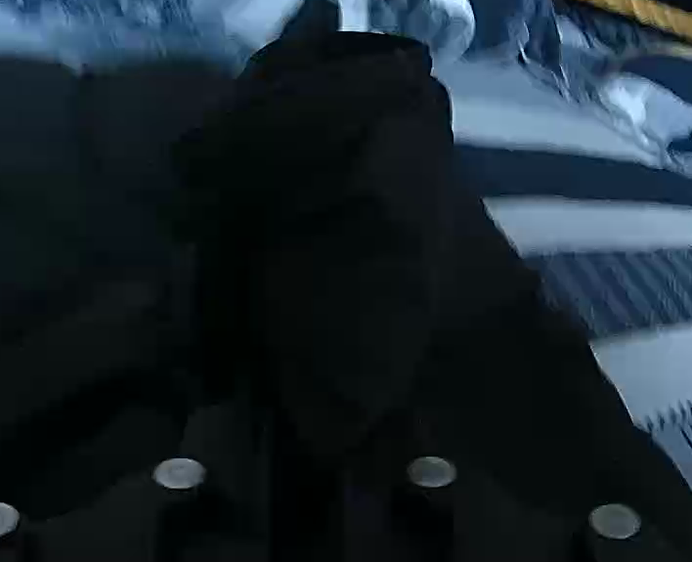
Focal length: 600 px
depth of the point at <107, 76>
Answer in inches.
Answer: Roughly 15.2 in.
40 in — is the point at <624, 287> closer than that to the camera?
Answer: Yes.
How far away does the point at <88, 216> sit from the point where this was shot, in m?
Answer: Roughly 0.294 m.
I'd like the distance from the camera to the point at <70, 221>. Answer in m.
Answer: Roughly 0.288 m.
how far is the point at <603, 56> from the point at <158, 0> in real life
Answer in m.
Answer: Roughly 0.783 m.
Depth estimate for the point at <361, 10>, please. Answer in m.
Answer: Roughly 0.611 m.
